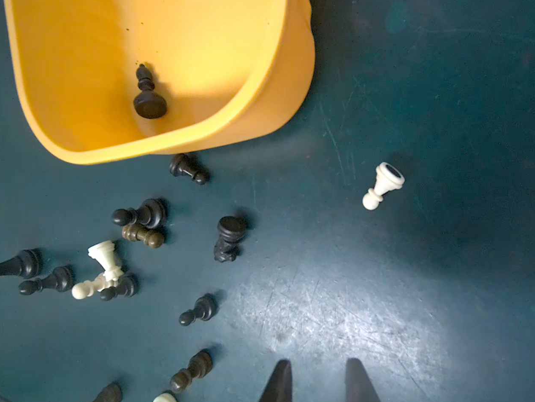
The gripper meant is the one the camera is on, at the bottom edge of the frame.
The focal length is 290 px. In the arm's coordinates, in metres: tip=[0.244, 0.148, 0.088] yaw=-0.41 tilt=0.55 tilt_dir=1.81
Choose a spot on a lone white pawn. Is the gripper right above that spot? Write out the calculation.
Lone white pawn: pixel (381, 183)
Going straight down, the gripper lands at: (357, 303)
Gap right in the picture ≈ 0.015 m
Gap up in the picture ≈ 0.065 m
Picture right, in the arm's axes = (cos(yaw), sin(yaw)) = (cos(-0.41), sin(-0.41)) = (0.917, -0.399)
Picture up, in the arm's axes = (-sin(yaw), cos(yaw)) = (0.399, 0.917)
Move = gap right × picture right + gap up × picture up = 0.015 × (0.917, -0.399) + 0.065 × (0.399, 0.917) = (0.040, 0.054) m
Target = tip + move = (0.244, 0.148) + (0.040, 0.054) = (0.284, 0.202) m
Distance to move = √(0.040² + 0.054²) = 0.067 m
Lined up (within 0.02 m)? 0.067 ≥ 0.02, so no
